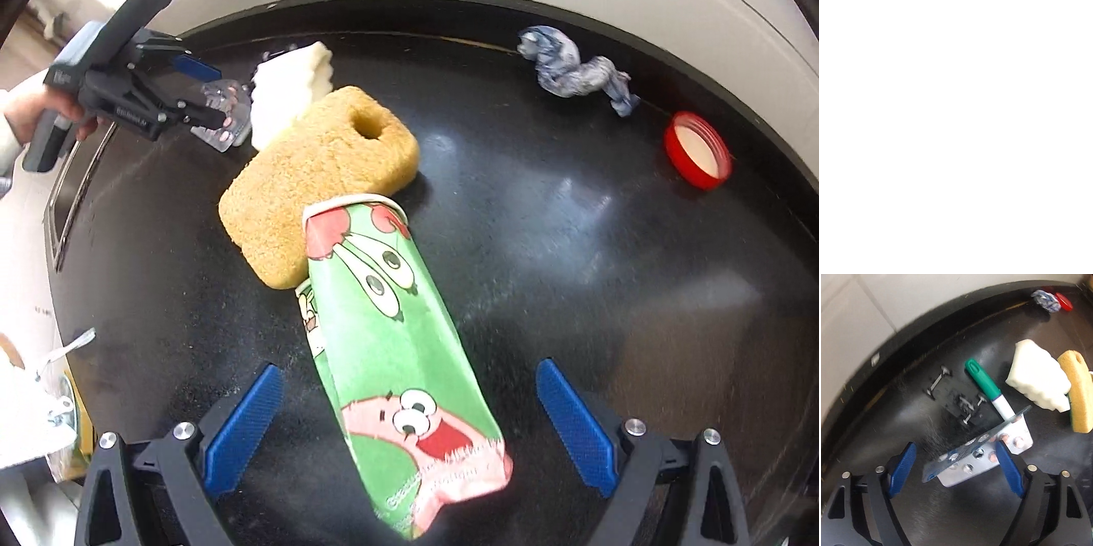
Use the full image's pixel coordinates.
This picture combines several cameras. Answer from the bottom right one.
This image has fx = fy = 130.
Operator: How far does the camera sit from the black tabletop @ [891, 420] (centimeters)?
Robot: Close to 13.5 centimeters.
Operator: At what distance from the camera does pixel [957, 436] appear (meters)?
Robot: Approximately 0.135 meters.
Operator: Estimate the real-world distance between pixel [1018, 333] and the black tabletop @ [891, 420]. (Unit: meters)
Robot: They're about 0.202 meters apart.
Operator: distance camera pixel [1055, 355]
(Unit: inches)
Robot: Around 5.5 inches.
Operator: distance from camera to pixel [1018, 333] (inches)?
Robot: 5.6 inches.
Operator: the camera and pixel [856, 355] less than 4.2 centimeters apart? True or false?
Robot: False
